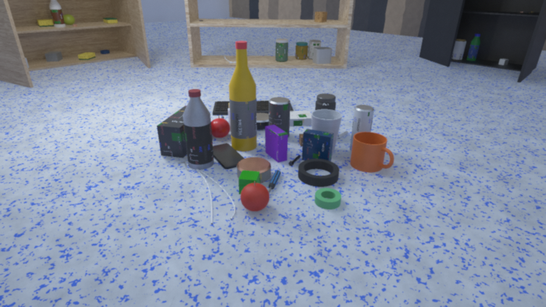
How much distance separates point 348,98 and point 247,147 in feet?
2.171

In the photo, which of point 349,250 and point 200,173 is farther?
point 200,173

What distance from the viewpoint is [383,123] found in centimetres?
121.0

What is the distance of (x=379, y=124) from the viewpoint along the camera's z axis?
120.5cm

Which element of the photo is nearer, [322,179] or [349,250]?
[349,250]

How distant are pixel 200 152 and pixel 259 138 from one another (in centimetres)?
25.6

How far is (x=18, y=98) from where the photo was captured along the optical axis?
56.33 inches

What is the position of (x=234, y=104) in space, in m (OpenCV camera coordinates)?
(-0.104, -0.134, 0.942)

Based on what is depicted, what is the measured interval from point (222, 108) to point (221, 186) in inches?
21.04

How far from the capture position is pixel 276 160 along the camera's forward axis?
94.3 cm

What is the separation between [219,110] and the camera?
127.1 centimetres

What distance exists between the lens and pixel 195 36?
2.024m

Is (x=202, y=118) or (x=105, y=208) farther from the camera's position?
(x=202, y=118)

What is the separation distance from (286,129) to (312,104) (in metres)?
0.379

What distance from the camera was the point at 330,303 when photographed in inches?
20.73

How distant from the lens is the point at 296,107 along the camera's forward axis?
136.2 centimetres

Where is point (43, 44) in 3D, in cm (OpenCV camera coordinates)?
(-138.0, -65.8, 207.3)
